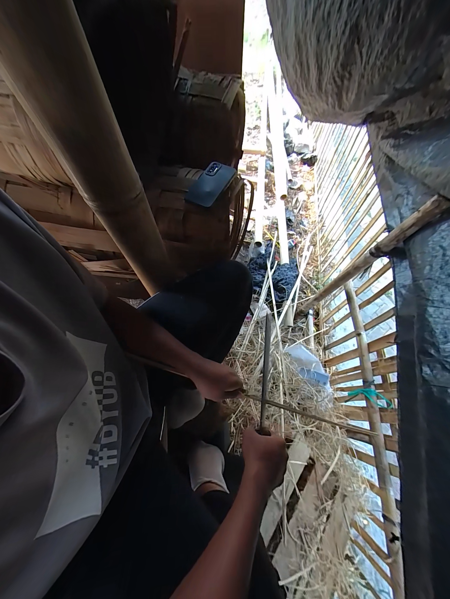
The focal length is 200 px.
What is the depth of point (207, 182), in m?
0.497
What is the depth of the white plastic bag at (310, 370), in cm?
107.7
